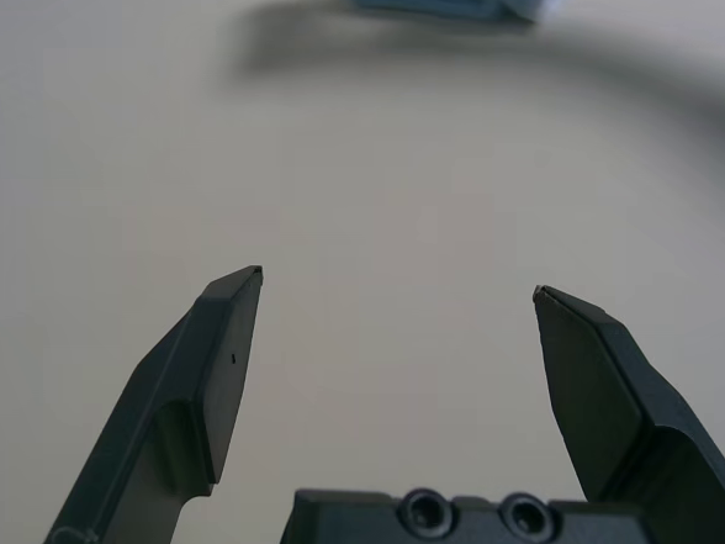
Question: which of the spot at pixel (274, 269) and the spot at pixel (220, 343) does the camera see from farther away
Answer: the spot at pixel (274, 269)

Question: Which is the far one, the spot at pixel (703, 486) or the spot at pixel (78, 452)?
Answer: the spot at pixel (78, 452)

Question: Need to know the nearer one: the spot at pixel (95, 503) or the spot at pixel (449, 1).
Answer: the spot at pixel (95, 503)

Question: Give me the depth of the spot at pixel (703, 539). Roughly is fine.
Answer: 7cm

